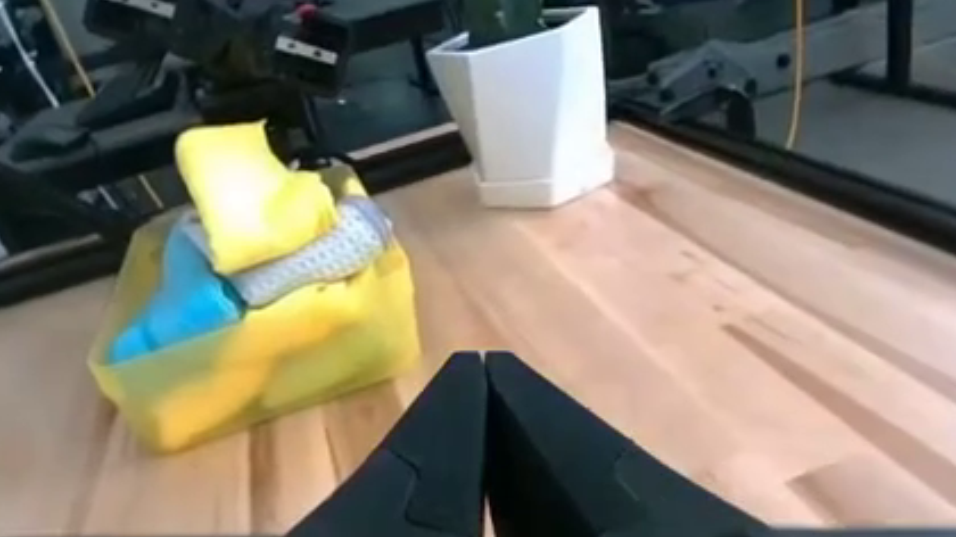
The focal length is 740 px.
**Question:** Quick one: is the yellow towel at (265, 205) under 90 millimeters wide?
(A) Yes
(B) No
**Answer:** (A)

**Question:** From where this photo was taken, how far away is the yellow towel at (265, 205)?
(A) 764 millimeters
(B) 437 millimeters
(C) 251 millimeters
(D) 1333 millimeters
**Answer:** (B)

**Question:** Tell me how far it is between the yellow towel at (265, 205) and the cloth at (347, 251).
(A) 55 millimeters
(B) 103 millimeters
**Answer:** (A)

